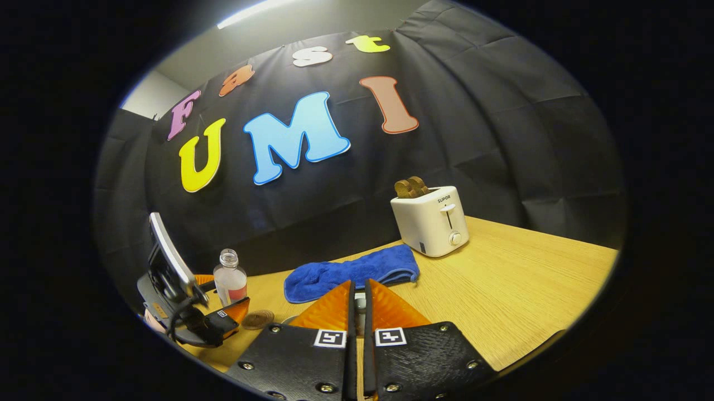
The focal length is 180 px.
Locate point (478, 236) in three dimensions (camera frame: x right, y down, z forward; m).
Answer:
(0.308, 0.091, 0.375)

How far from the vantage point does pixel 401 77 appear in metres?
0.60

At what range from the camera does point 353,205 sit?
1.908 ft

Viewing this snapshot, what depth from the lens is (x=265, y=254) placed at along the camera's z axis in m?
0.58

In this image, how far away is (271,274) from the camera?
57.8 centimetres

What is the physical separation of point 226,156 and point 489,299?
87.8 cm

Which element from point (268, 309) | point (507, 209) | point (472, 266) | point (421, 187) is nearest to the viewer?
point (472, 266)

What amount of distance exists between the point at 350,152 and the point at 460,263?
1.610 ft

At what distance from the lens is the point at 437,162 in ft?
2.02

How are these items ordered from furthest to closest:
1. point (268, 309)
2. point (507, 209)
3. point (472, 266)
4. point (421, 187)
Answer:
point (507, 209), point (421, 187), point (268, 309), point (472, 266)

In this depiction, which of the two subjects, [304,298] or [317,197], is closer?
[304,298]

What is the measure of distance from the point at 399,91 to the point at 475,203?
1.996ft

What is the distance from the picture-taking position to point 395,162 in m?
0.59

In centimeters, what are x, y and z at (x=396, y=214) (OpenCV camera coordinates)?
(11.7, 3.0, 52.9)

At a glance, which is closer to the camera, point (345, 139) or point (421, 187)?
point (421, 187)

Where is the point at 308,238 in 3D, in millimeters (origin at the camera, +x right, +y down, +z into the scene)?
(-168, 128, 581)

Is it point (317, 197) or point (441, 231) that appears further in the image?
point (317, 197)

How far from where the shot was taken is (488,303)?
160 mm

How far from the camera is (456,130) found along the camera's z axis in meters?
0.57

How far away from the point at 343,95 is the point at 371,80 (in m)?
0.16

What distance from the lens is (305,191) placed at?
567 millimetres

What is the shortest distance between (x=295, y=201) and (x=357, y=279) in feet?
1.17

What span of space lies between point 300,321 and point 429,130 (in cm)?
74.3
